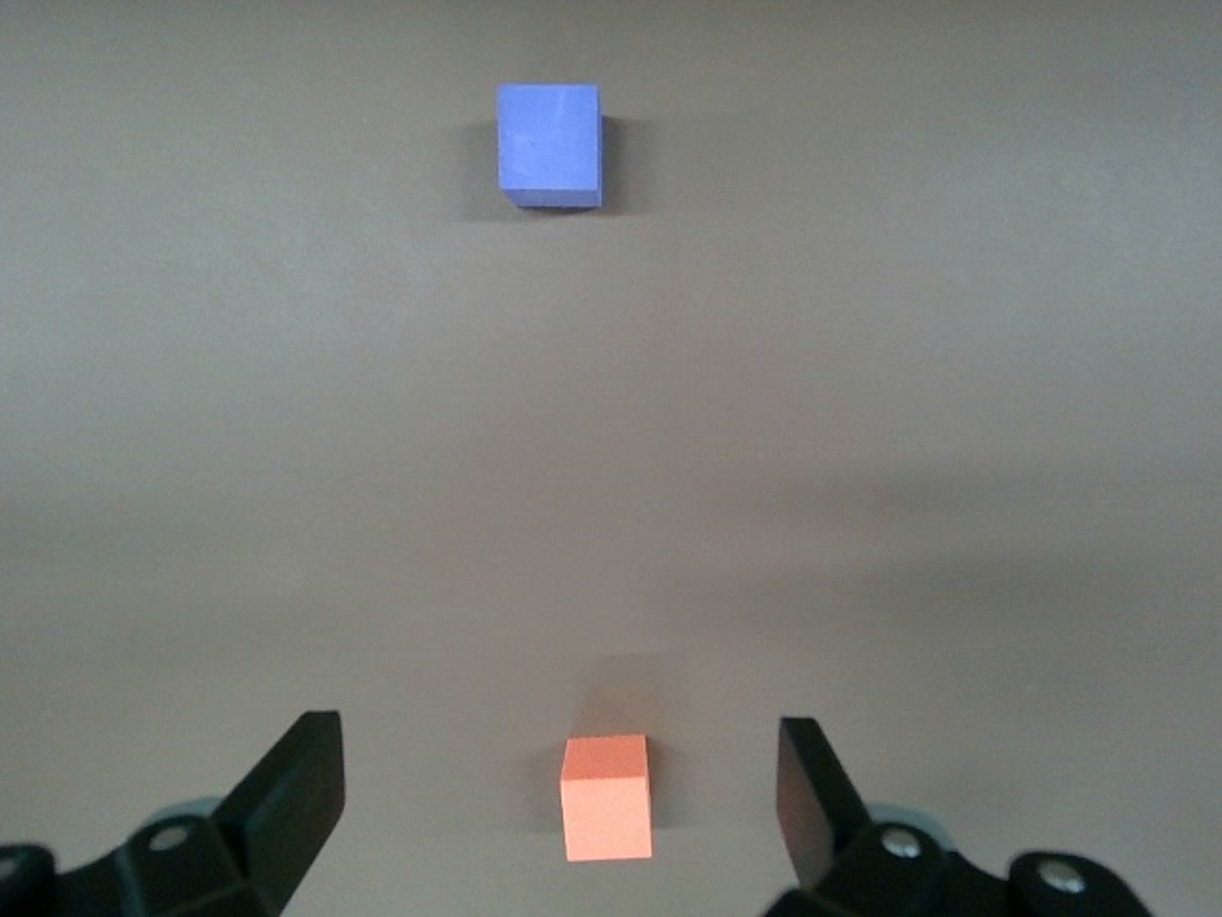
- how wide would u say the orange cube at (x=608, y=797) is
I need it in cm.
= 6.1
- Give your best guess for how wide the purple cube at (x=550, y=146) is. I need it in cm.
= 6.3
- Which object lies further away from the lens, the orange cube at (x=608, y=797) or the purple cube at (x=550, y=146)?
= orange cube
